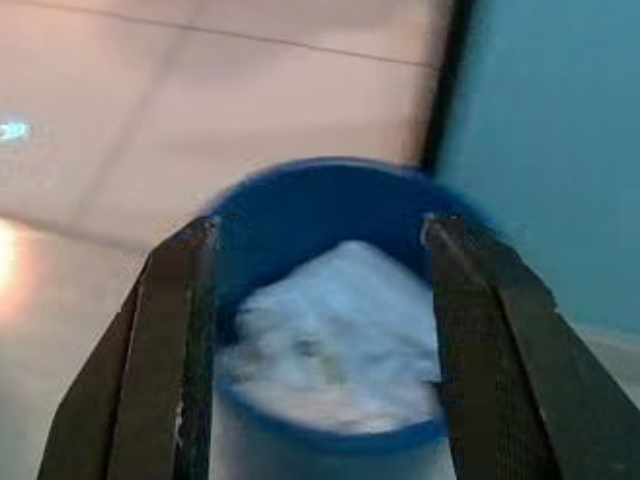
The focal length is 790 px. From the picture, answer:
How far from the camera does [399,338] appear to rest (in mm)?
780

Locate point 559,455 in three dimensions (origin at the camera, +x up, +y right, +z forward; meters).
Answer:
(-0.018, 0.020, 0.073)

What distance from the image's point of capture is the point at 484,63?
68.4 centimetres

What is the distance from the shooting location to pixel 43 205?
105.8 cm

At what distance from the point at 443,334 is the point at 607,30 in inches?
23.42

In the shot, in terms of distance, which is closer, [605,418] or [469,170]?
[605,418]

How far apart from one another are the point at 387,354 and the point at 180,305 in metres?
0.702

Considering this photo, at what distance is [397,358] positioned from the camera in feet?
2.543

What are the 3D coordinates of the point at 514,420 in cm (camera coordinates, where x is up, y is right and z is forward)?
(-1.7, 1.8, 8.1)

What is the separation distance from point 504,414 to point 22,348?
910mm

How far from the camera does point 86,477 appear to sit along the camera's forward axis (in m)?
0.070

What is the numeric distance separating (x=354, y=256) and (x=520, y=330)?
72.1 centimetres

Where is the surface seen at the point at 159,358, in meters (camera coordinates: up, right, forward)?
(-0.012, -0.016, 0.079)

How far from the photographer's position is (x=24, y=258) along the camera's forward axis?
99.5 centimetres

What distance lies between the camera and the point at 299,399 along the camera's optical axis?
0.741 m

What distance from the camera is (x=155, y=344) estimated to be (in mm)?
81

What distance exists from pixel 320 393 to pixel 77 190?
20.48 inches

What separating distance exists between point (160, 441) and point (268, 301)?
0.736 m

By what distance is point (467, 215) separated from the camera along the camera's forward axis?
0.731m
